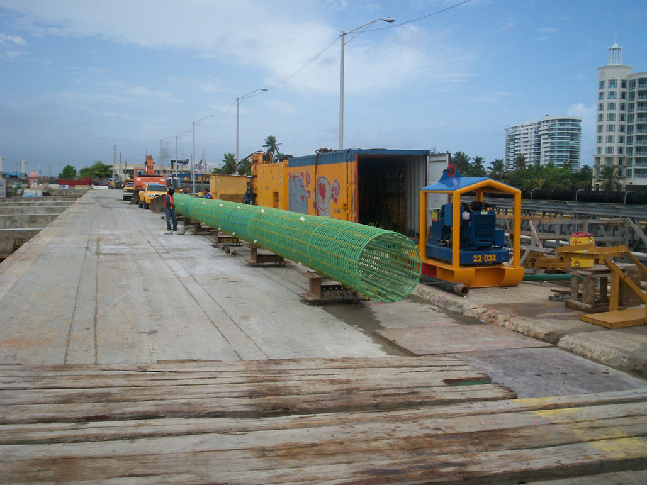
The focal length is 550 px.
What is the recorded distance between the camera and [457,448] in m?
3.58

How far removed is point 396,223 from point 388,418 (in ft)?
42.1

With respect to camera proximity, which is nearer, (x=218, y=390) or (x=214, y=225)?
(x=218, y=390)

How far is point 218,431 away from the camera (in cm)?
368

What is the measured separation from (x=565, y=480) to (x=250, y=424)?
210 centimetres

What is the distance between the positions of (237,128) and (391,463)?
44664 millimetres

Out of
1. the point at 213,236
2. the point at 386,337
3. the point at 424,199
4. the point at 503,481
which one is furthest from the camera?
the point at 213,236

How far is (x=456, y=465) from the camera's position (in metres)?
3.37

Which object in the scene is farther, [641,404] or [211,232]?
[211,232]

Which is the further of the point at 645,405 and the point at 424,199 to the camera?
the point at 424,199

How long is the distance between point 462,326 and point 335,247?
2.30 m

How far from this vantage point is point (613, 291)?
26.3ft

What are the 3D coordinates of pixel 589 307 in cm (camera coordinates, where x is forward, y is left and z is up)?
(834, -404, -99)

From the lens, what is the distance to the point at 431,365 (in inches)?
214

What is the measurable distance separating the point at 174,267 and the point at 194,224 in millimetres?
12328

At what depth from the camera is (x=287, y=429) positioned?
148 inches

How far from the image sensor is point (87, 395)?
421cm

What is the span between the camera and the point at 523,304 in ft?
30.4

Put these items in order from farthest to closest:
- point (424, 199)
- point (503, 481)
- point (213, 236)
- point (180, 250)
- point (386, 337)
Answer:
point (213, 236), point (180, 250), point (424, 199), point (386, 337), point (503, 481)

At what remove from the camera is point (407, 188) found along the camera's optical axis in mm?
15898

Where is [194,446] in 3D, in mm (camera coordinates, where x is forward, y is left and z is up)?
(3428, 808, -1277)

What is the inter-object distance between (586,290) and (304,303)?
15.2 feet

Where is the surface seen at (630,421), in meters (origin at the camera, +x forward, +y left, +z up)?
(4.20, -2.34, -1.37)
